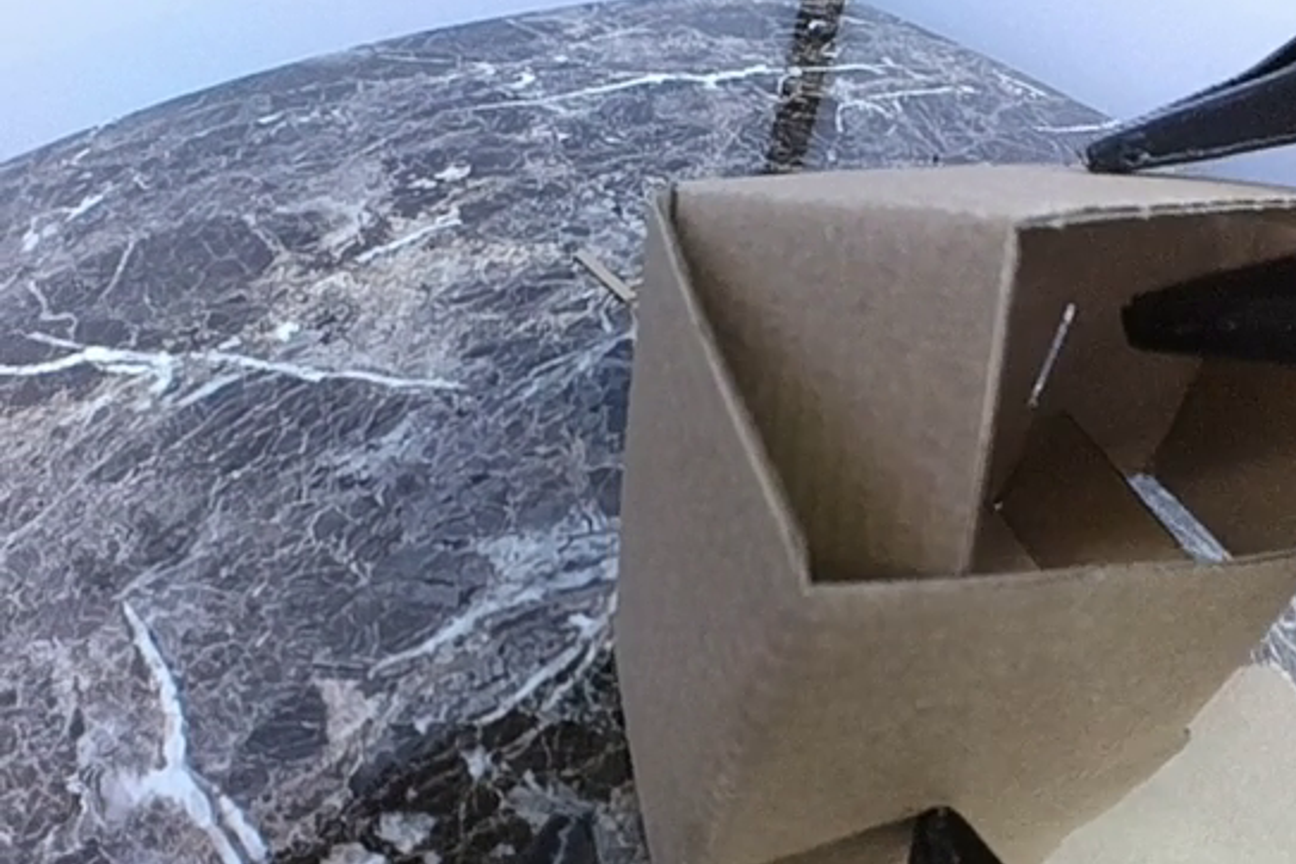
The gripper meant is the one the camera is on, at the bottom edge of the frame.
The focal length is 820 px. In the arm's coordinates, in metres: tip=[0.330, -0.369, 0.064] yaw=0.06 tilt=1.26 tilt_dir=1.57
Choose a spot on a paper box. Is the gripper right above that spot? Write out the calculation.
Paper box: at (903, 593)
Spot straight below the gripper: (763, 852)
Error right in the picture ≈ 0.001 m
Error up in the picture ≈ 0.005 m
Picture right, in the arm's axes = (cos(yaw), sin(yaw)) = (cos(0.06), sin(0.06)) = (0.998, 0.060)
Picture up, in the arm's axes = (-sin(yaw), cos(yaw)) = (-0.060, 0.998)
Move = error right * picture right + error up * picture up = 0.001 * (0.998, 0.060) + 0.005 * (-0.060, 0.998) = (0.001, 0.005) m
New position = tip + move = (0.330, -0.369) + (0.001, 0.005) = (0.331, -0.364) m
Length of the move = sqrt(0.001^2 + 0.005^2) = 0.005 m
Lined up (within 0.02 m)? 0.005 < 0.02, so yes
